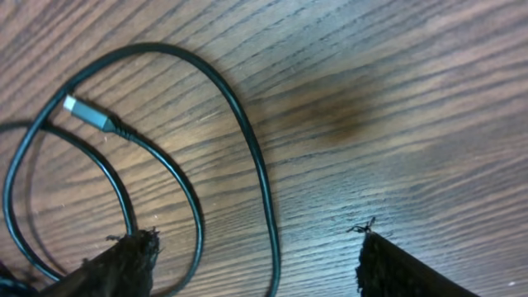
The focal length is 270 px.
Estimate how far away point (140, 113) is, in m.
0.152
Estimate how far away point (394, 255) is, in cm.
7.5
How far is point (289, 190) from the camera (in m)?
0.148
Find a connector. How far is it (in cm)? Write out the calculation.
Location: (88, 112)
Edge pixels: (65, 101), (115, 126)
Size in the image = sqrt((115 - 65)^2 + (126 - 101)^2) = 56 px
Real size: about 3.3 cm
Distance = focal length * real size / size in the image = 270 * 3.3 / 56 = 15.9 cm
